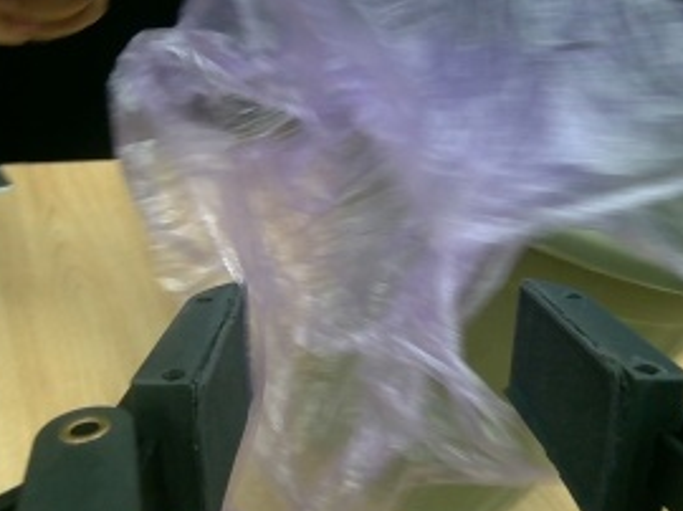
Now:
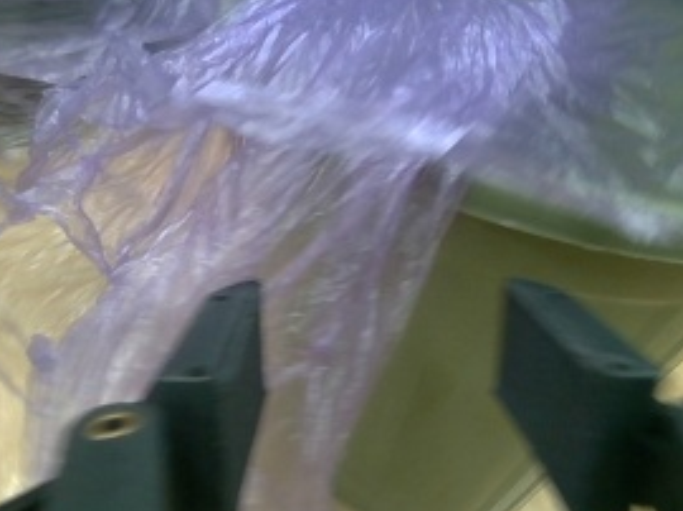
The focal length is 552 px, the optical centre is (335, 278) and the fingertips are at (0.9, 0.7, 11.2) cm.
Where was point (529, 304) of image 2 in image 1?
[550, 305]
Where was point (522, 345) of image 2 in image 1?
[538, 346]
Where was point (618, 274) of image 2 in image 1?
[609, 295]
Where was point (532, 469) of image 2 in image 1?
[515, 477]
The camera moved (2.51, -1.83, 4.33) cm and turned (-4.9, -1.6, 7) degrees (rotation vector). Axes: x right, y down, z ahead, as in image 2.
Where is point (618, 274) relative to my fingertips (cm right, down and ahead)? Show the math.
In image 1: (609, 295)
Lens distortion: small
With the camera's turn undone = (609, 295) rotated by (4.9, 1.6, -7) degrees = (627, 213)
Shift in y = 213 − 274 = -61 px
Pixels from centre = 213 − 278 = -65 px
Depth = (focal length × move down − pixels from centre × move ahead) / shift = (552 × (-1.83) − (-65) × 4.33) / (-61) = (-1010.16 − (-281.45)) / (-61) = -728.71 / (-61) = 11.9 cm
Right of the camera = (x − centre x) × depth / focal length = (618 − 335) × 11.9 / 552 = 6.1 cm
Down from the camera = (y − centre y) × depth / focal length = (274 − 278) × 11.9 / 552 = -0.1 cm
From the fingertips = (right, down, depth) − fingertips = (6.1, -0.1, 11.9) − (0.9, 0.7, 11.2) = (5.2, -0.8, 0.7) cm
Is that point where the fingertips would close? no
